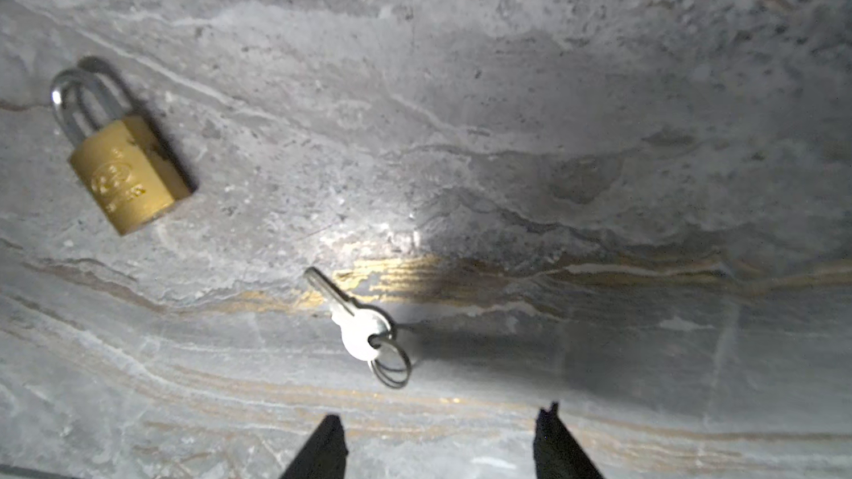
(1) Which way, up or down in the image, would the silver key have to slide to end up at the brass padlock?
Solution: up
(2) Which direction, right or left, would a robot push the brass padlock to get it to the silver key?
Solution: right
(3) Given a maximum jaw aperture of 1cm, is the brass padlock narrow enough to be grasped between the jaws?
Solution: No
